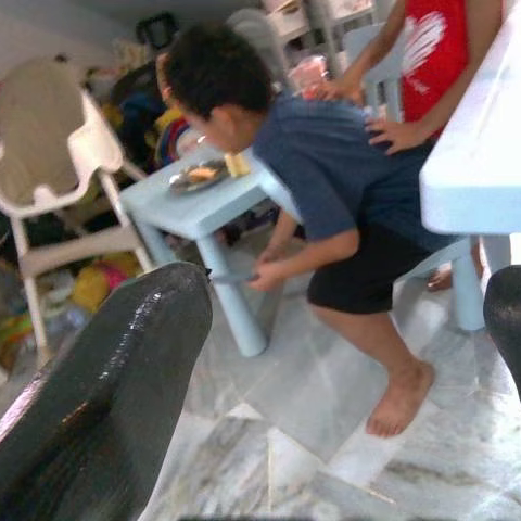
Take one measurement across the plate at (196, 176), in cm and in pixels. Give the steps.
Real size ~ 16.4 cm
Endpoints: (169, 183), (227, 170)
Apparent size = sqrt((227 - 169)**2 + (183 - 170)**2) = 59 px
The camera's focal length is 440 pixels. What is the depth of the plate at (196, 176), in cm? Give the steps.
Depth = focal length * real size / apparent size = 440 * 16.4 / 59 = 122.3 cm
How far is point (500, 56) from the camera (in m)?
0.52
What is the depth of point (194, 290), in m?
0.09
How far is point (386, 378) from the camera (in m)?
1.09
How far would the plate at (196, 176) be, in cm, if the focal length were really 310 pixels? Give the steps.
Depth = focal length * real size / apparent size = 310 * 16.4 / 59 = 86.2 cm
